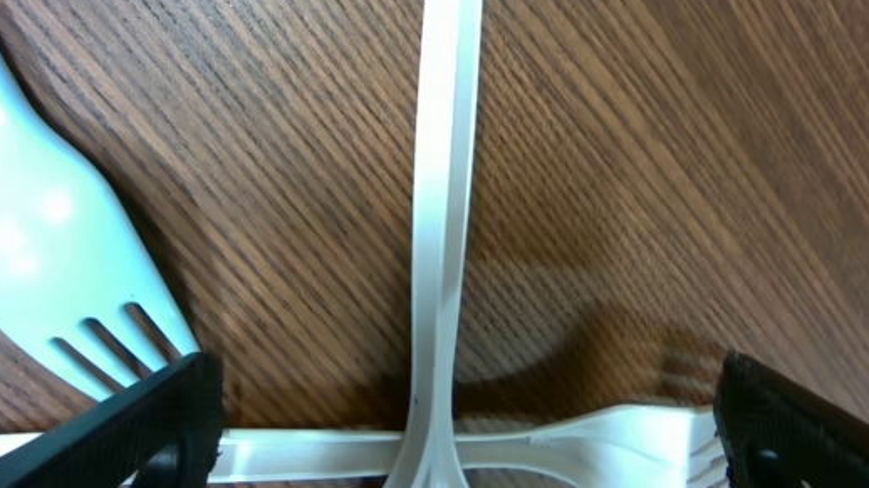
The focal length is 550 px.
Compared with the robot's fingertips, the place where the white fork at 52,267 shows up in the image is higher.
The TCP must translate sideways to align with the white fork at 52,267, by 3 in left.
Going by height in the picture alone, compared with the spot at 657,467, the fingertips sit higher.
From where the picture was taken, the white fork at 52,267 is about 3 in away.
